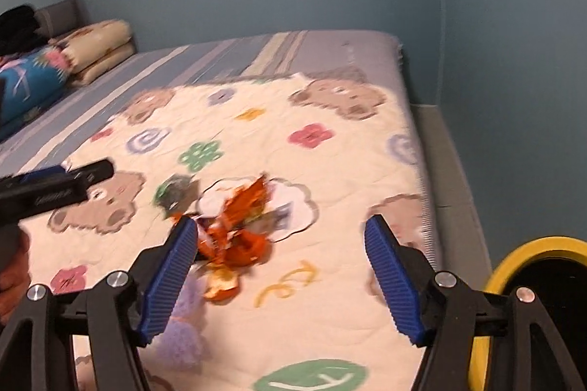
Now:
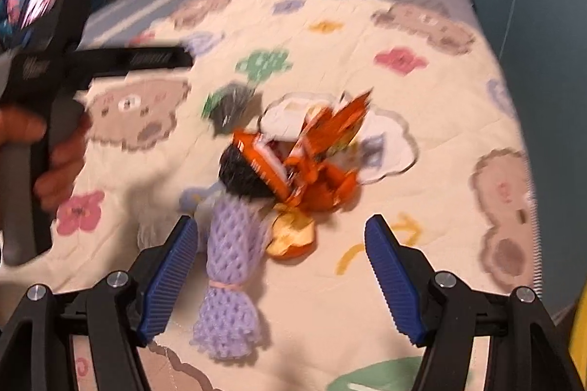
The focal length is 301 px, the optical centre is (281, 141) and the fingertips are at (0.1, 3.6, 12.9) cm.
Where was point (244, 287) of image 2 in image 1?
[189, 320]
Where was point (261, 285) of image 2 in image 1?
[203, 320]
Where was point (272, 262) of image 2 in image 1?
[209, 304]
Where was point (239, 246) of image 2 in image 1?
[181, 292]
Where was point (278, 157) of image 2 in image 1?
[204, 230]
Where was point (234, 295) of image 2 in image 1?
[180, 324]
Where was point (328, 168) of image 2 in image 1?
[243, 234]
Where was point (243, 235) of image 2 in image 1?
[183, 284]
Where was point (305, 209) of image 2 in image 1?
[230, 265]
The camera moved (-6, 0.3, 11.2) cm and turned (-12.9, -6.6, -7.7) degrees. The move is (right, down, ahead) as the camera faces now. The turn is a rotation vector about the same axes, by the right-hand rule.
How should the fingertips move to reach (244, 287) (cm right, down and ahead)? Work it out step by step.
In image 1: (189, 320)
Lens distortion: too large to triangulate
Depth by eye ≈ 23.1 cm
Right of the camera ≈ -3.1 cm
Down from the camera ≈ 12.4 cm
From the fingertips = (right, down, depth) - fingertips = (-3.1, 12.4, 23.1) - (0.1, 3.6, 12.9) = (-3.2, 8.8, 10.2) cm
Is that point where the fingertips would close? no
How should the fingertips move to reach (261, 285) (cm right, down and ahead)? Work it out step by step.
In image 1: (203, 320)
Lens distortion: too large to triangulate
Depth by eye ≈ 23.1 cm
Right of the camera ≈ -1.7 cm
Down from the camera ≈ 12.1 cm
From the fingertips = (right, down, depth) - fingertips = (-1.7, 12.1, 23.1) - (0.1, 3.6, 12.9) = (-1.8, 8.5, 10.2) cm
Is that point where the fingertips would close? no
